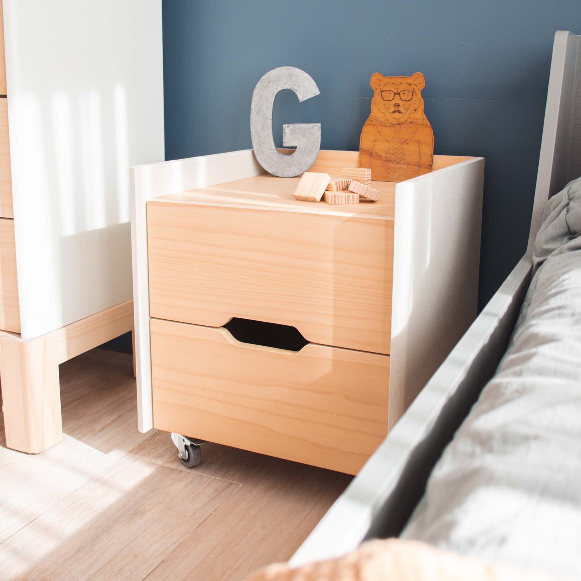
breadth of the wooden bear figurine ... 12 centimeters
breadth of the wooden block near (311, 186) ... 5 centimeters
breadth of the wooden nightstand ... 48 centimeters
true length of the wooden bear figurine ... 18 centimeters
dist the wooden nightstand near (303, 285) to the drawer handle cutout near (266, 334) ... 24 centimeters
longest extent of the drawer handle cutout ... 14 centimeters
